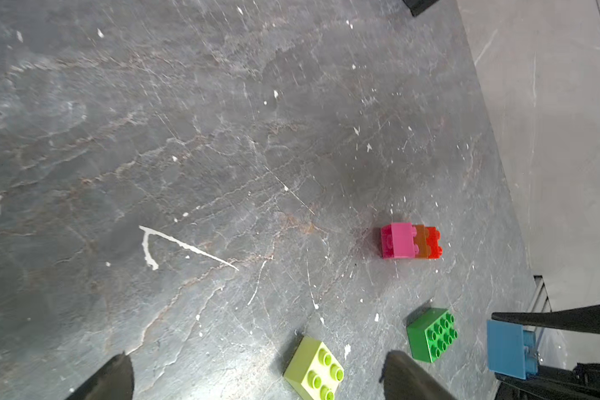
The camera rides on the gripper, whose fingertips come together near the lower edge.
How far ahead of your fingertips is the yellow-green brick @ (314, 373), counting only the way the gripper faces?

~6.3 centimeters

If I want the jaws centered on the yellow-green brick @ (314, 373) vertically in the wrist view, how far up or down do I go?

down: 9.1 centimeters

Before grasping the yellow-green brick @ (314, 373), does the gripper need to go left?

no

